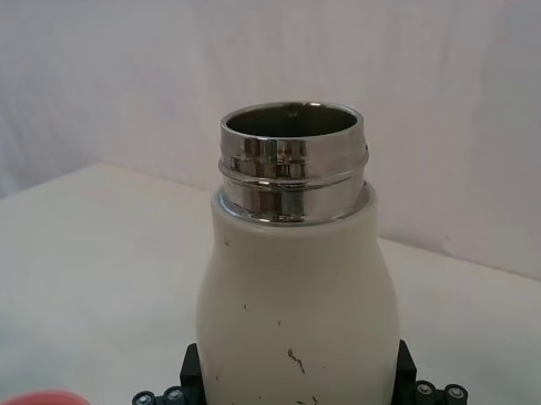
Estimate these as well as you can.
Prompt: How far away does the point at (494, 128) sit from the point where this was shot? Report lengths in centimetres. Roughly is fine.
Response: 36

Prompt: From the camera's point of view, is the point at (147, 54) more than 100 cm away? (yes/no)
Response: No.

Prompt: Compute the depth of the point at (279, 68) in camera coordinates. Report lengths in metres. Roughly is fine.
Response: 0.46

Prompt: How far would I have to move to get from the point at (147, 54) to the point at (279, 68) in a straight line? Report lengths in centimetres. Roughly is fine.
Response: 20

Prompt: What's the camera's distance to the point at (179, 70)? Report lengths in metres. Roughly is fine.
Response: 0.54

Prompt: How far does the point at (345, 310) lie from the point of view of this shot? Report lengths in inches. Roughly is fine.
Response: 5

